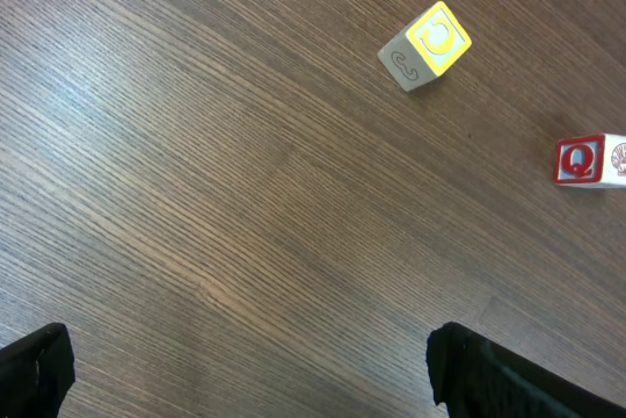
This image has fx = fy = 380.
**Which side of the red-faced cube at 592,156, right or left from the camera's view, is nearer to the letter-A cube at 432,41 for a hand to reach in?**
left

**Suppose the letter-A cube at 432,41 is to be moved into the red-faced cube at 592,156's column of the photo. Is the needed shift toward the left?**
no

